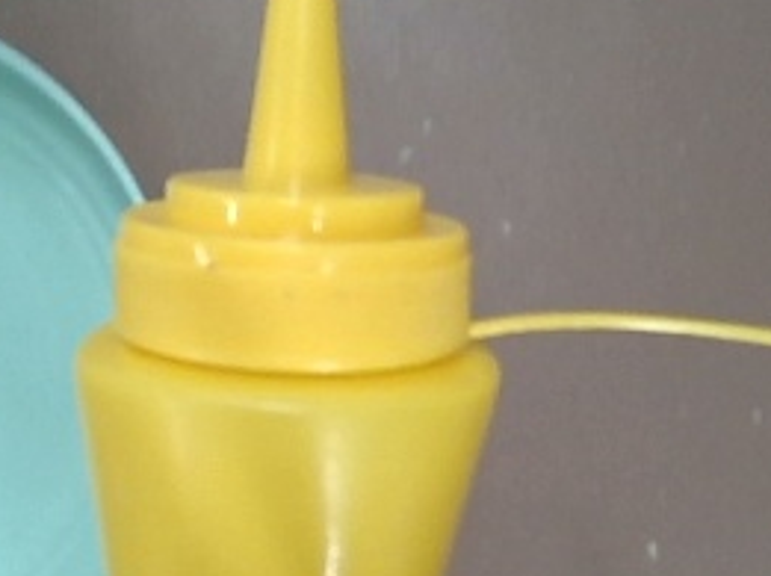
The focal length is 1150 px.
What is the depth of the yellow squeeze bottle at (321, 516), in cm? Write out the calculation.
Actual size ~ 3.7 cm
Endpoints: (94, 462), (450, 547)
Size in pixels = sqrt((450 - 94)**2 + (547 - 462)**2) = 366 px
Depth = focal length * actual size / size in pixels = 1150 * 3.7 / 366 = 11.6 cm
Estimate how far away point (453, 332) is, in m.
0.173
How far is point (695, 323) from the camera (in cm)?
31.2
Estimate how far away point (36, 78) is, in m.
0.293
